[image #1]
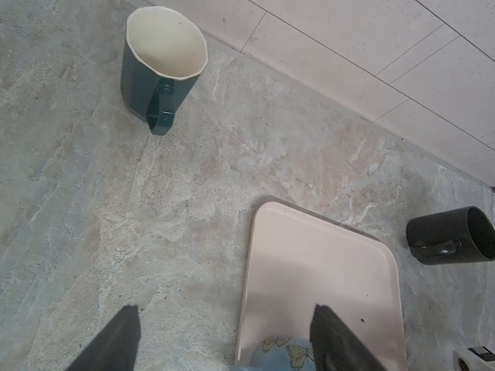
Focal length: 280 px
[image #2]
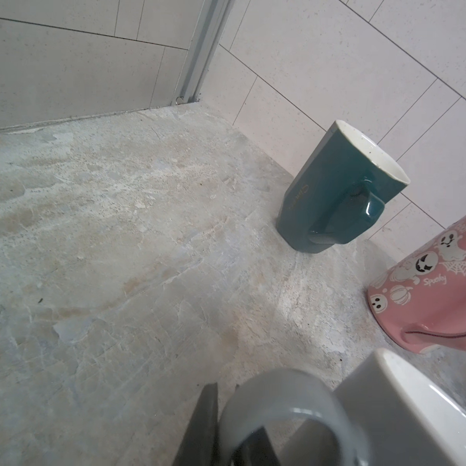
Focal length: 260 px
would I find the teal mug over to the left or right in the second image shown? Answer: Right
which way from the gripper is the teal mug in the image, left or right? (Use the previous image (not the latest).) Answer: Left
